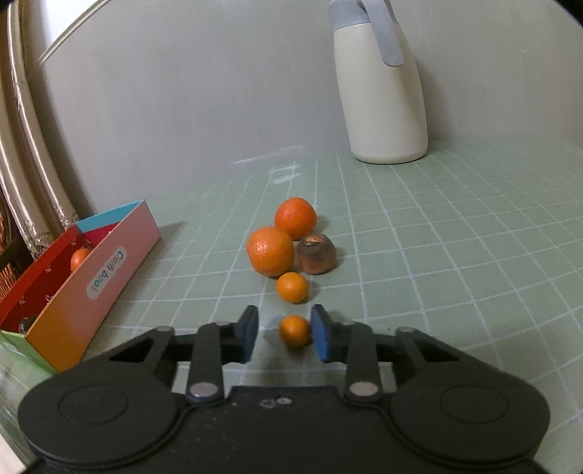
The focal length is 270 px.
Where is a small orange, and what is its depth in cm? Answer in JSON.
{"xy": [294, 330], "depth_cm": 14.5}
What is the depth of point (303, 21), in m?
0.35
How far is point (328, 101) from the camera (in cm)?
42.9
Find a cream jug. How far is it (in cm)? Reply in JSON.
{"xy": [382, 91], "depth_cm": 29.3}
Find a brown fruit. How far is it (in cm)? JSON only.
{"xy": [316, 254], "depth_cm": 19.1}
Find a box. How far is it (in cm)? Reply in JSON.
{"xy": [91, 277], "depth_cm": 20.8}
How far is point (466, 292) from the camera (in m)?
0.15
